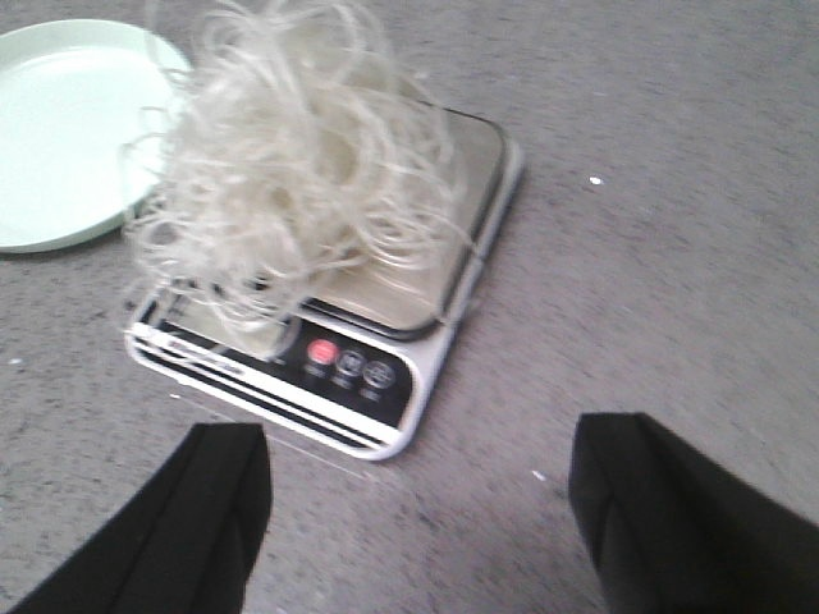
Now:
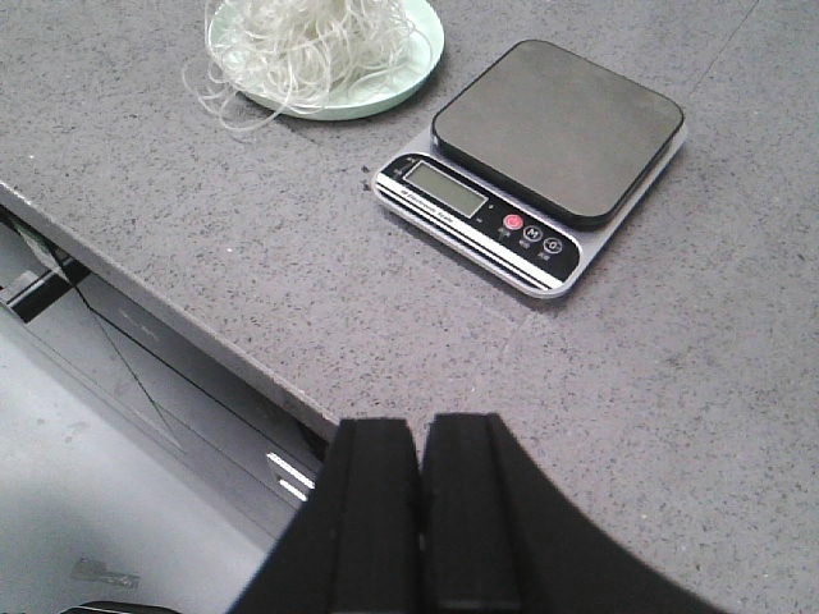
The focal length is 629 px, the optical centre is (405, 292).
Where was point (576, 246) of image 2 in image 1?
[408, 366]
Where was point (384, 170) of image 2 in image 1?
[142, 317]
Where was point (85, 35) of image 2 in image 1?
out of view
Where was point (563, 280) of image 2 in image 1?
[401, 426]
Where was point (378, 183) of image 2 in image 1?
[136, 339]
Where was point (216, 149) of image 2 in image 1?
out of view
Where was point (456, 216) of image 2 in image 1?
[246, 364]
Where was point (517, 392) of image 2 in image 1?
[369, 599]
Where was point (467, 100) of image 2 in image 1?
hidden
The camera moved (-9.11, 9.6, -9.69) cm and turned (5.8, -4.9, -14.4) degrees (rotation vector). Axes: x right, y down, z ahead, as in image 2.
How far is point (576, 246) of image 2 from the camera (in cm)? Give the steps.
Same point in image 1: (408, 366)
Lens distortion: small
Corrected for the turn = (408, 366) rotated by (-5.8, 4.9, 14.4) degrees = (435, 436)
Parallax in y = 436 - 246 = 190 px
Pixels from centre = 436 - 292 = 144 px
Depth = (focal length * move down - pixels from centre * move ahead) / parallax = (629 * 9.6 - 144 * (-9.69)) / 190 = (6038.4 - (-1395.36)) / 190 = 7433.76 / 190 = 39.1 cm
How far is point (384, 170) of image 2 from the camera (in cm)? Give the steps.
Same point in image 1: (142, 317)
Lens distortion: small
Corrected for the turn = (142, 317) rotated by (-5.8, 4.9, 14.4) degrees = (196, 321)
Parallax in x = 196 - 384 = -188 px
Pixels from centre = 196 - 405 = -209 px
Depth = (focal length * move right - pixels from centre * move ahead) / parallax = (629 * (-9.11) - (-209) * (-9.69)) / (-188) = (-5730.19 - 2025.21) / (-188) = -7755.4 / (-188) = 41.3 cm
